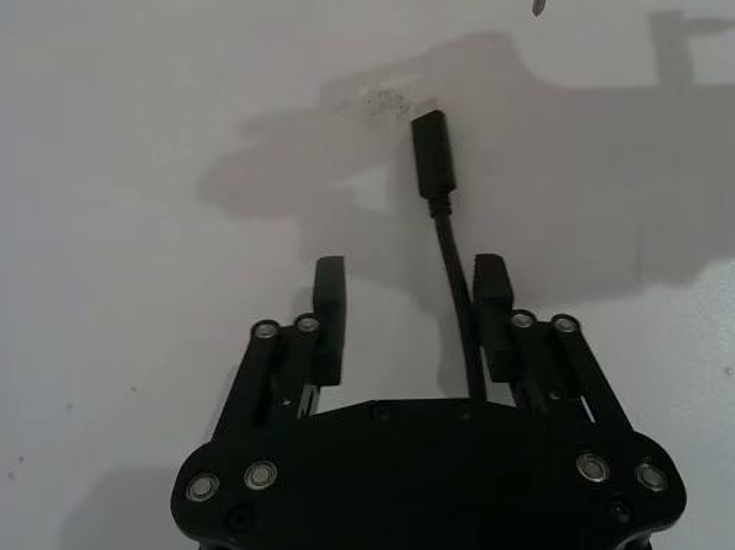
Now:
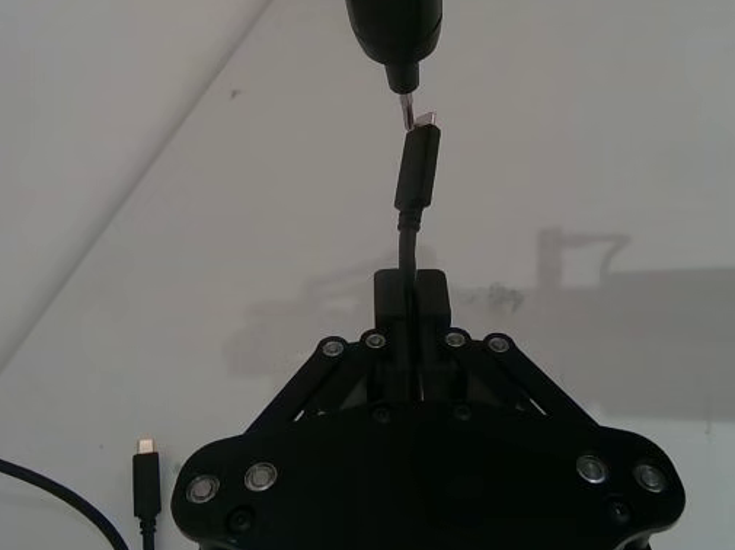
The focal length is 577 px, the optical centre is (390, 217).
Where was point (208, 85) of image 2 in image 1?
out of view
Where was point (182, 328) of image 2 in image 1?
out of view
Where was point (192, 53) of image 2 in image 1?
out of view
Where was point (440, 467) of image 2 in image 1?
on the gripper
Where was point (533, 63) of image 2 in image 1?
out of view
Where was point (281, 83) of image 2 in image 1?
out of view
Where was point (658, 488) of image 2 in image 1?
on the gripper
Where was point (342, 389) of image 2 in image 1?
on the gripper
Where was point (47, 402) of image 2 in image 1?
out of view
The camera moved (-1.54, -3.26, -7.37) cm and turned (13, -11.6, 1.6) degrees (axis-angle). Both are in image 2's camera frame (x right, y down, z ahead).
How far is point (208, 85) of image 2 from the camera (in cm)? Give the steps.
In image 1: out of view, so can't triangulate
Depth by eye ~ 47.5 cm
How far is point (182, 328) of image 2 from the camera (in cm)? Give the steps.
In image 1: out of view, so can't triangulate
Depth by eye ~ 34.0 cm
